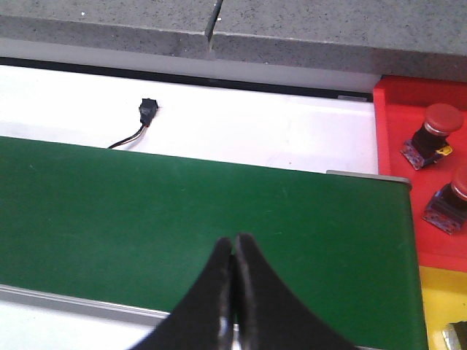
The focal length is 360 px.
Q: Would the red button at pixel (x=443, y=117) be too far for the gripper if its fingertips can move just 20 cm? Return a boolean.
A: True
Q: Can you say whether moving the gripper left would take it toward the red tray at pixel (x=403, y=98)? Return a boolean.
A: False
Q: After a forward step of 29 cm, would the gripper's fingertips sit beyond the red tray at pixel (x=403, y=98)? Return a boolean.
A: False
